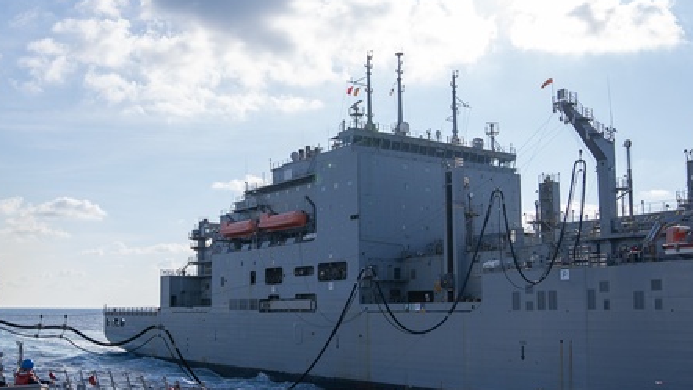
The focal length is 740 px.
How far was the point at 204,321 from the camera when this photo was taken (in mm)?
41579

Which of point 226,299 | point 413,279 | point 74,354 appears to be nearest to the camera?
point 413,279

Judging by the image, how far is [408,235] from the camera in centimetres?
3463

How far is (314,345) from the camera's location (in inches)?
1326

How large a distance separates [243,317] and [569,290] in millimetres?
18739

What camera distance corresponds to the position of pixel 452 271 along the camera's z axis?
3035 cm

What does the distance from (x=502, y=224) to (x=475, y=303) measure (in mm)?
7518

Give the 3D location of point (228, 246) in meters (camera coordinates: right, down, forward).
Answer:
(-6.93, 3.05, 42.34)

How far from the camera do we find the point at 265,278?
125 feet

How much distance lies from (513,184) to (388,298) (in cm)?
985

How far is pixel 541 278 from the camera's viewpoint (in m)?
25.0

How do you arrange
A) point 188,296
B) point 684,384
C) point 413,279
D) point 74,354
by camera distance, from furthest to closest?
point 74,354 → point 188,296 → point 413,279 → point 684,384

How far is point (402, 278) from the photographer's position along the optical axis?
33.6 m

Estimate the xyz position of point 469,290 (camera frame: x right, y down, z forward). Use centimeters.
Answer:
(482, 392, 3042)

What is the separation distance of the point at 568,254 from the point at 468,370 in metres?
5.41

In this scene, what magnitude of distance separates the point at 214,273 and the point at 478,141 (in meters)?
16.4

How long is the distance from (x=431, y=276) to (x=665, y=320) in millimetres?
11724

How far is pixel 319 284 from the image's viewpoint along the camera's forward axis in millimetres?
34091

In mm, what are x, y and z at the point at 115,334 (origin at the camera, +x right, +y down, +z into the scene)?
(-17776, 10740, 54721)

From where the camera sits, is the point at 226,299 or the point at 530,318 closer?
the point at 530,318

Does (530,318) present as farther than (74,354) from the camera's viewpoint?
No

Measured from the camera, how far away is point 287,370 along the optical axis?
115ft

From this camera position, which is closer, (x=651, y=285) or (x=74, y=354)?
(x=651, y=285)
